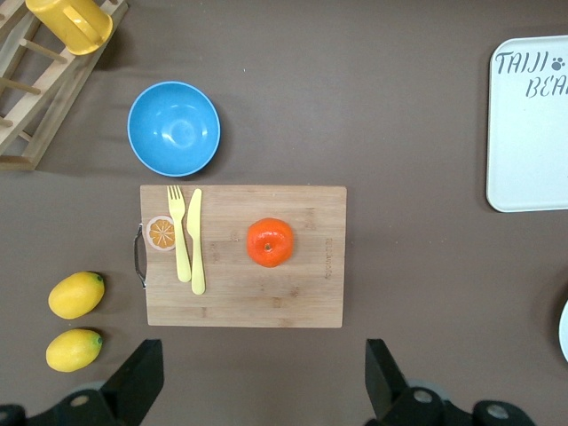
the point at x=85, y=319 observed depth:
59 centimetres
the point at x=256, y=347 observed depth:
60 centimetres
the point at x=498, y=156 observed depth:
55 centimetres
